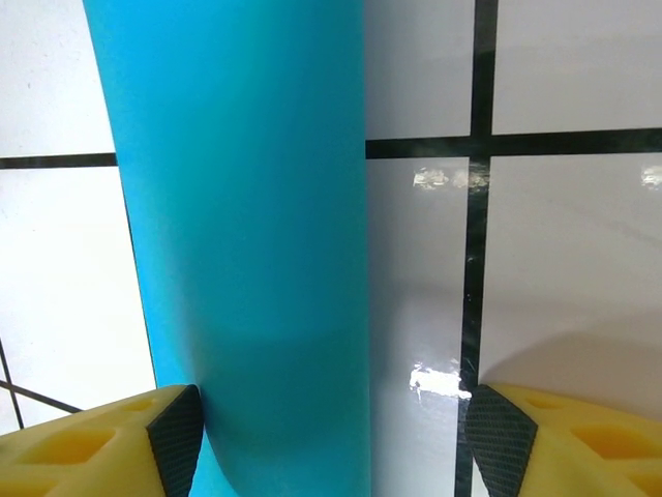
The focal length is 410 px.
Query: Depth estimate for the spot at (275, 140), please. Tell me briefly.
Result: Depth: 3.0 inches.
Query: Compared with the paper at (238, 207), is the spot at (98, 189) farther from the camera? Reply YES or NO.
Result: YES.
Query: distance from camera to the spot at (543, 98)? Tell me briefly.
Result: Close to 2.7 inches.
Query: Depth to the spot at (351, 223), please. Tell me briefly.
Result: Approximately 3.3 inches.
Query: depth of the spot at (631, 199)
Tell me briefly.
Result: Roughly 2.6 inches.
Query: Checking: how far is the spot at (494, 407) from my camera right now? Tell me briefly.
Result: Depth: 3.2 inches.
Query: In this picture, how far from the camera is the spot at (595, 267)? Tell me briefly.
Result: About 2.8 inches.
